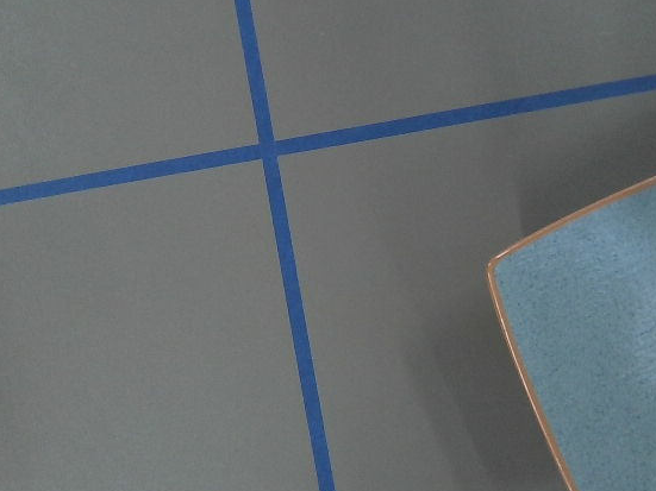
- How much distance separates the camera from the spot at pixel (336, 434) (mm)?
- 361 mm
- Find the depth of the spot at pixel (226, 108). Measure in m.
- 0.364 m
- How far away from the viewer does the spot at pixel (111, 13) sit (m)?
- 0.366 m
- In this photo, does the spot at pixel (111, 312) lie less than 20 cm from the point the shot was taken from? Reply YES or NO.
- NO
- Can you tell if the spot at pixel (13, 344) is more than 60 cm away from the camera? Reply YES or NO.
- NO
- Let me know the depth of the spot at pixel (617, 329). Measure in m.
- 0.302 m
